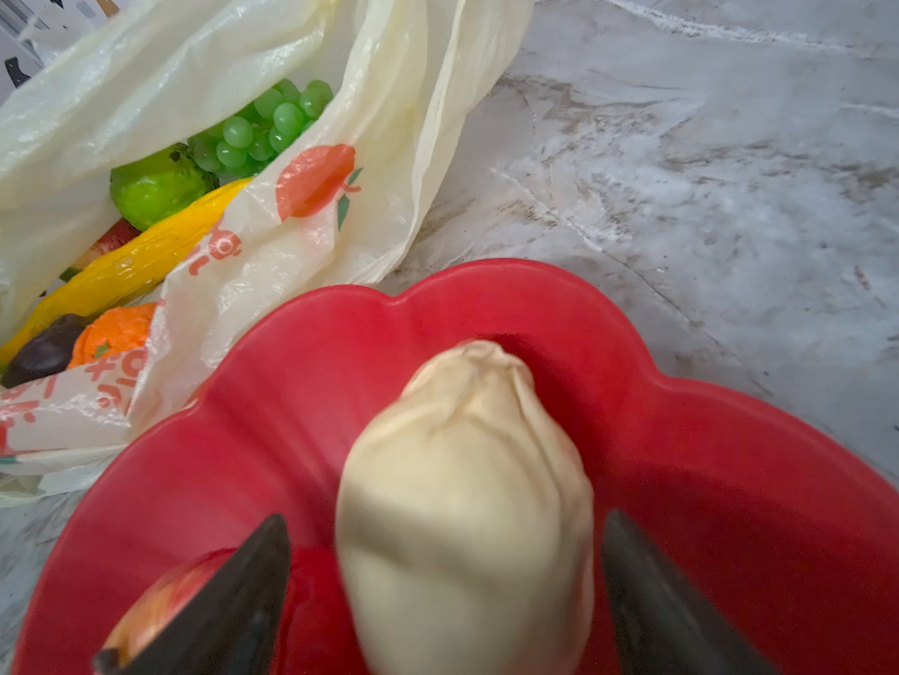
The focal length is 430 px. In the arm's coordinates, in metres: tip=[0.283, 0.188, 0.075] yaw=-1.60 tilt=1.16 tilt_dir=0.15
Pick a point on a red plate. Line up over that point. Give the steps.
Red plate: at (803, 544)
Going straight down, the gripper lands at: (518, 572)
Offset right in the picture ≈ 0.071 m
Offset up in the picture ≈ -0.001 m
Picture right, in the arm's axes = (cos(yaw), sin(yaw)) = (cos(-1.60), sin(-1.60)) = (-0.029, -1.000)
Picture up, in the arm's axes = (-sin(yaw), cos(yaw)) = (1.000, -0.029)
Move = offset right × picture right + offset up × picture up = 0.071 × (-0.029, -1.000) + (-0.001) × (1.000, -0.029) = (-0.003, -0.071) m
New position = tip + move = (0.283, 0.188) + (-0.003, -0.071) = (0.280, 0.117) m
Length of the move = √((-0.003)² + (-0.071)²) = 0.071 m
Lined up before the move (within 0.02 m)? 0.071 ≥ 0.02, so no
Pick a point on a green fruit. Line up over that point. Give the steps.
Green fruit: at (162, 182)
Going straight down, the gripper lands at: (518, 572)
Offset right in the picture ≈ -0.218 m
Offset up in the picture ≈ 0.218 m
Picture right, in the arm's axes = (cos(yaw), sin(yaw)) = (cos(-1.60), sin(-1.60)) = (-0.029, -1.000)
Picture up, in the arm's axes = (-sin(yaw), cos(yaw)) = (1.000, -0.029)
Move = offset right × picture right + offset up × picture up = -0.218 × (-0.029, -1.000) + 0.218 × (1.000, -0.029) = (0.224, 0.212) m
New position = tip + move = (0.283, 0.188) + (0.224, 0.212) = (0.507, 0.400) m
Length of the move = √(0.224² + 0.212²) = 0.308 m
Lined up before the move (within 0.02 m)? 0.308 ≥ 0.02, so no
